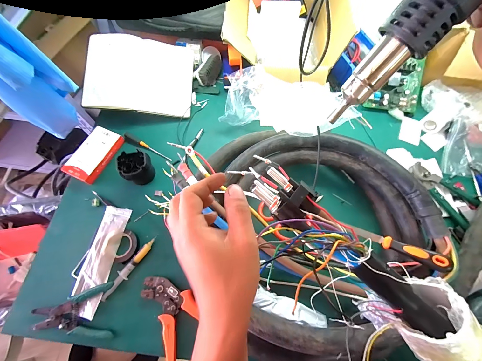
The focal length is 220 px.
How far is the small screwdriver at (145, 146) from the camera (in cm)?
60.2
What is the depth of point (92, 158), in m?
0.555
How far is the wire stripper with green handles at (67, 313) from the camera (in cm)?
43.5
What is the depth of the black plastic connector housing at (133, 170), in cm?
53.6
